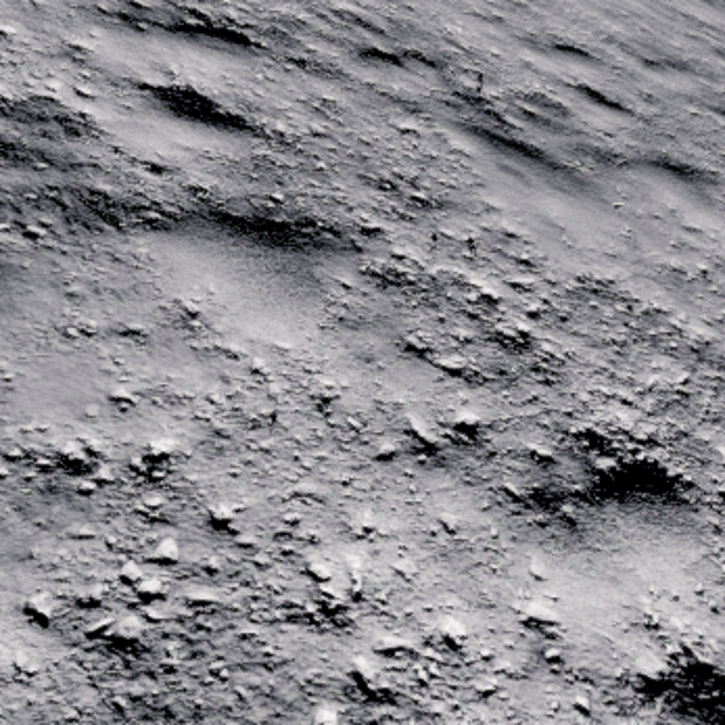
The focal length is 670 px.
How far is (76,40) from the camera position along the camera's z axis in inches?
172

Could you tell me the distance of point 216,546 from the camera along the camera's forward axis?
2.27m

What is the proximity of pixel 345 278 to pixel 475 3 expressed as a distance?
5208 millimetres

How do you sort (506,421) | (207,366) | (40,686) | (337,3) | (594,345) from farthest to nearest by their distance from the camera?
(337,3)
(594,345)
(506,421)
(207,366)
(40,686)

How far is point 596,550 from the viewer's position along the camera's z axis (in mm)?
2672

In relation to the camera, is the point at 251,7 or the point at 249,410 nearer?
the point at 249,410

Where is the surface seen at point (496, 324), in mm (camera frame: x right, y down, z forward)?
(740, -192, 3619)

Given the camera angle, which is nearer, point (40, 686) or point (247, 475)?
point (40, 686)

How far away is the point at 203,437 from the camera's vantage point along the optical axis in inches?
101

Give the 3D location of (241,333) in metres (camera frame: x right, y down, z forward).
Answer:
(-0.51, -0.11, 3.02)

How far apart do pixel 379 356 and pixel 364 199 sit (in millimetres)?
1325

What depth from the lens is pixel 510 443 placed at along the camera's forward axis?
9.84 ft

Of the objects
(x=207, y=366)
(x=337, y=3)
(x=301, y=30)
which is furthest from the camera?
(x=337, y=3)

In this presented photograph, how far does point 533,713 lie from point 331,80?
441 cm

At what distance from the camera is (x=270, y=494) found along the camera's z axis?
247 cm

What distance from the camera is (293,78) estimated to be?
16.1 ft

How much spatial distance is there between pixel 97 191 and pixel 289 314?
1112mm

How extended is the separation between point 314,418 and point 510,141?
3.45 m

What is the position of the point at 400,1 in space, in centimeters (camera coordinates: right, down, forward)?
(40, -335, 664)

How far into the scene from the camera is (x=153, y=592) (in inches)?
82.7

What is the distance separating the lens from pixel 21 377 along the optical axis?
8.37ft

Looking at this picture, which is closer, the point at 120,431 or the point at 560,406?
the point at 120,431

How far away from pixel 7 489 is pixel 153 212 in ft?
5.46
